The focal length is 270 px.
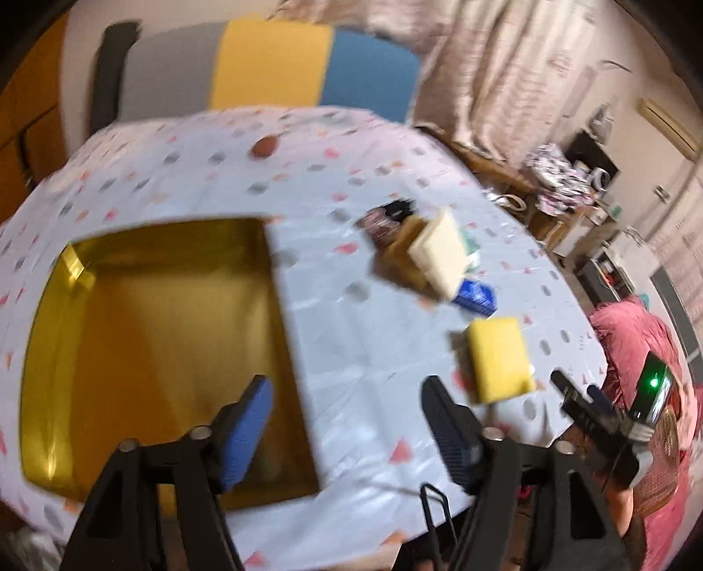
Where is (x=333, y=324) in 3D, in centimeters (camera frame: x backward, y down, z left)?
(-29.3, 2.0, 1.3)

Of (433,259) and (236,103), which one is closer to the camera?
(433,259)

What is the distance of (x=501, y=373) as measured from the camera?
0.271 m

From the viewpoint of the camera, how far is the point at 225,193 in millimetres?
376

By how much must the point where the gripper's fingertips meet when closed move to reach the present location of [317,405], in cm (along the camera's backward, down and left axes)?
(-10.4, 5.5, 2.5)

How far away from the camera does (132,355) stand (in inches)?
7.95

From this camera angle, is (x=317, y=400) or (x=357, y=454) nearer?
(x=357, y=454)

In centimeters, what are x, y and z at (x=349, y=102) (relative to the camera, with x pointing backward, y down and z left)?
(-78.9, -75.6, -1.5)

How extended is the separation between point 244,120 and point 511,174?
115.4 cm

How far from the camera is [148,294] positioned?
0.794ft

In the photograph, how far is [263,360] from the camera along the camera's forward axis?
243mm

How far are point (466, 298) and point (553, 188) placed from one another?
159.2cm

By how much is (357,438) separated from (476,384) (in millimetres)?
170

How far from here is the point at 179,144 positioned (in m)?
0.432

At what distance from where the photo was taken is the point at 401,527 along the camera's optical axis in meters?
0.182

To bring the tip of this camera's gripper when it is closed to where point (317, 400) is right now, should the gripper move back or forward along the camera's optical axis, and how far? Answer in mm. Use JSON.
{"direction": "forward", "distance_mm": 107}

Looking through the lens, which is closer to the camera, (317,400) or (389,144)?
(317,400)

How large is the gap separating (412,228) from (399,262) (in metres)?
0.053

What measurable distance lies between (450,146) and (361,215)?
32.68 inches

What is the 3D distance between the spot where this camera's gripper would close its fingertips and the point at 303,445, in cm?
11.7

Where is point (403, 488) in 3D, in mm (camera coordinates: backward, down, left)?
(-205, 169, -54)

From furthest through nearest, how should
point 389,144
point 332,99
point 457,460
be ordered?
point 332,99
point 389,144
point 457,460

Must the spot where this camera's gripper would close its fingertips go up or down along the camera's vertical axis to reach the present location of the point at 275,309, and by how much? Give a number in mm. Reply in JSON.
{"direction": "up", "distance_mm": 32}

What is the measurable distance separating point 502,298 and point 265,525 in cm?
47.3

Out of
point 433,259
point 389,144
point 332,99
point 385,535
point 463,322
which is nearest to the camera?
point 385,535

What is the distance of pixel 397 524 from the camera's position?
0.604 ft

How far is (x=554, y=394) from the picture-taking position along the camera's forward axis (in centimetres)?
32.4
